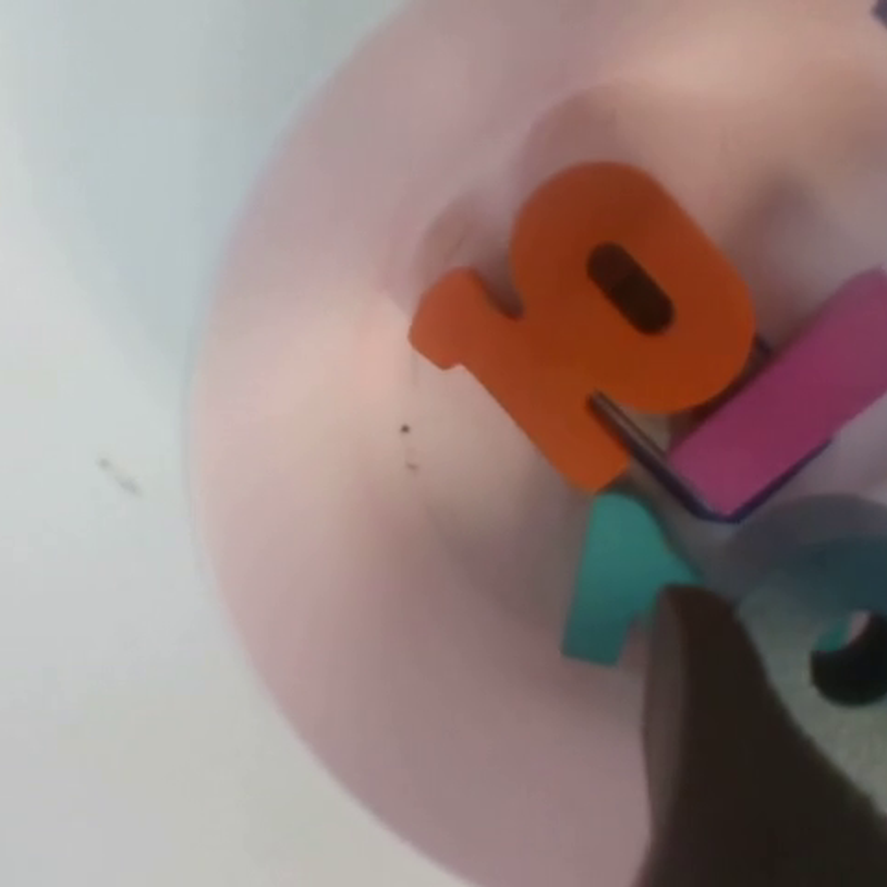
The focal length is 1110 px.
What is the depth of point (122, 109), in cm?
17.9
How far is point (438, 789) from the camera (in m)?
0.146
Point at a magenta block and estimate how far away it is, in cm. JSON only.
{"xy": [867, 340], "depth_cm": 14.3}
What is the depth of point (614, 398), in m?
0.150
